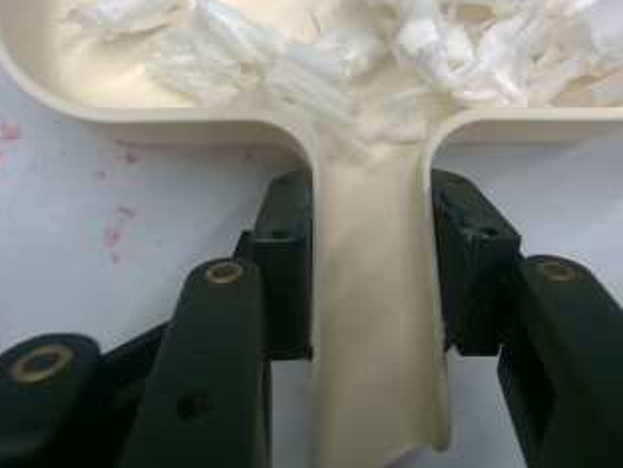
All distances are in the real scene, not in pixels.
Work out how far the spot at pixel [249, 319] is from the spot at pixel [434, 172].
Somewhere around 5.7 cm.

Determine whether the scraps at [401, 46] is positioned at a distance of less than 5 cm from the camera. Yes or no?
no

